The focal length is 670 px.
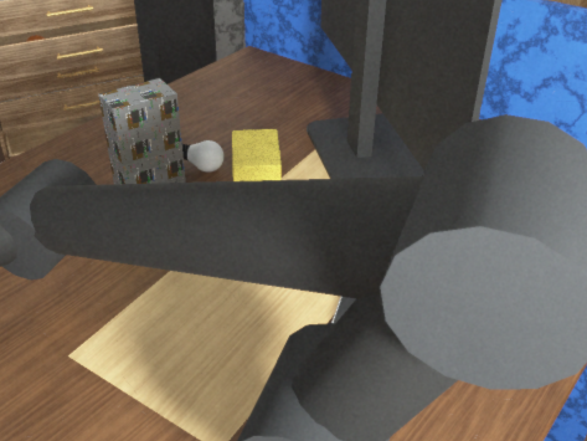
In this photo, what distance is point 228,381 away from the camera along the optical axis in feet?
2.389

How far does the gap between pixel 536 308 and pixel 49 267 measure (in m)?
0.556

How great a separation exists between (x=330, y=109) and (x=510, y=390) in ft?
2.149

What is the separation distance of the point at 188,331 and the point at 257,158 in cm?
33.7

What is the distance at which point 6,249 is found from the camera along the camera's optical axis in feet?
2.316

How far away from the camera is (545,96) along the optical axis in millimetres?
1115

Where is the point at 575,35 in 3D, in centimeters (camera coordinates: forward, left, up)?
(103.9, -43.2, 28.4)

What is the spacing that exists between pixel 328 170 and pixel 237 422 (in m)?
0.477

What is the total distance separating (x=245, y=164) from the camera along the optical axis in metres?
1.012

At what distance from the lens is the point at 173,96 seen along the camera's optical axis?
0.933 metres

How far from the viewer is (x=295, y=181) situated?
17.14 inches

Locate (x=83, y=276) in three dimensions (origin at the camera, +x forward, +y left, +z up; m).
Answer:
(0.859, 0.274, -0.073)

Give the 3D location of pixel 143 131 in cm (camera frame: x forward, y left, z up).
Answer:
(93.6, 21.4, 12.7)

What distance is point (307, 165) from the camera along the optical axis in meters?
1.078

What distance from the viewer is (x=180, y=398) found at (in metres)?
0.710

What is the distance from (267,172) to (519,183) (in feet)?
2.374

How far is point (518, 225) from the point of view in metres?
0.284
